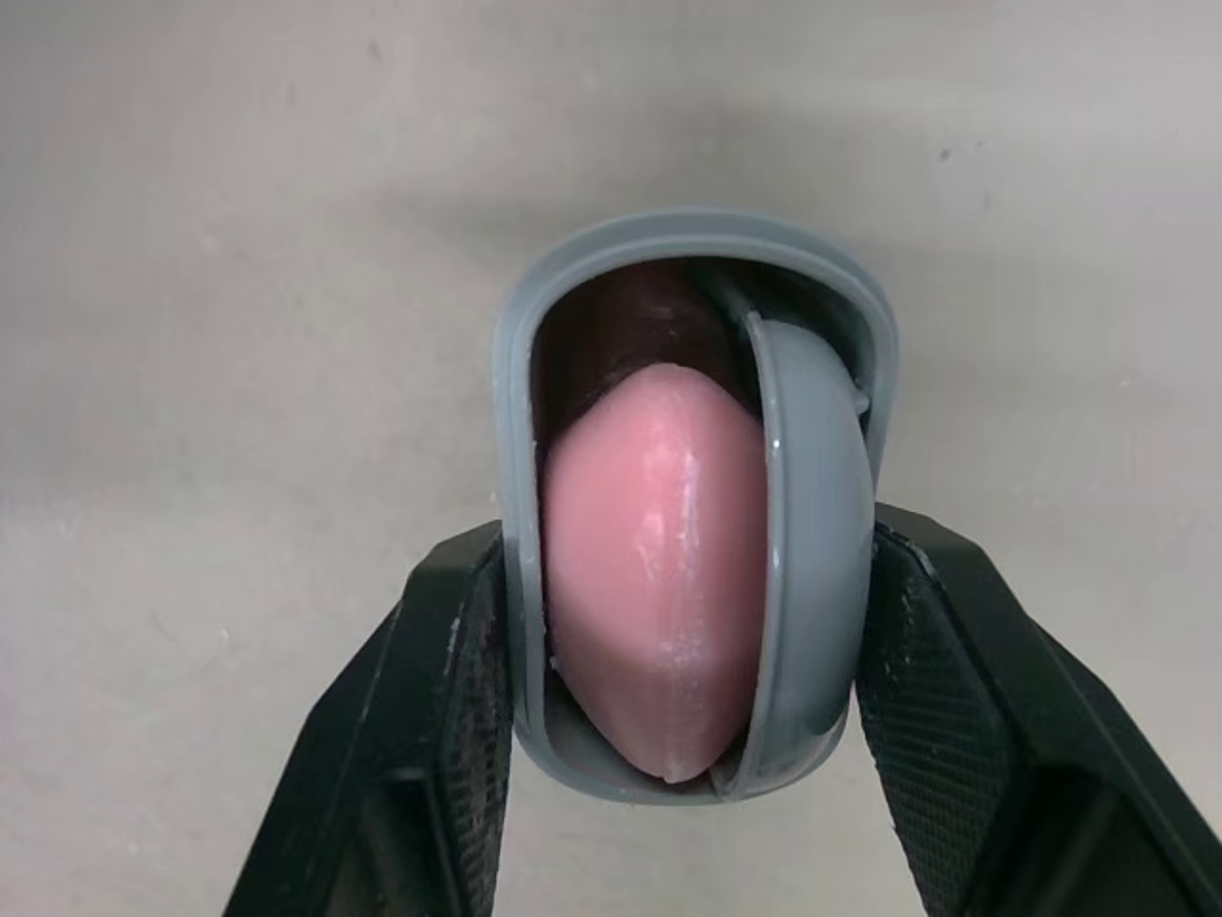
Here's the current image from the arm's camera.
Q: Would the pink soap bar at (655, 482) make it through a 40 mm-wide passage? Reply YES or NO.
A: YES
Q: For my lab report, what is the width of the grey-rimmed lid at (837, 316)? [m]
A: Something like 0.037 m.
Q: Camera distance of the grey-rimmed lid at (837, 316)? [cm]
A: The grey-rimmed lid at (837, 316) sits about 8.7 cm away.
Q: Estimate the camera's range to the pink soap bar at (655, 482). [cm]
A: Somewhere near 7.0 cm.
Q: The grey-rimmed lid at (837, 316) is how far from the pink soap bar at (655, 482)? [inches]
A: Estimated: 1.3 in.
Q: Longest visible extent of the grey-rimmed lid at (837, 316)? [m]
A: I'd say 0.065 m.
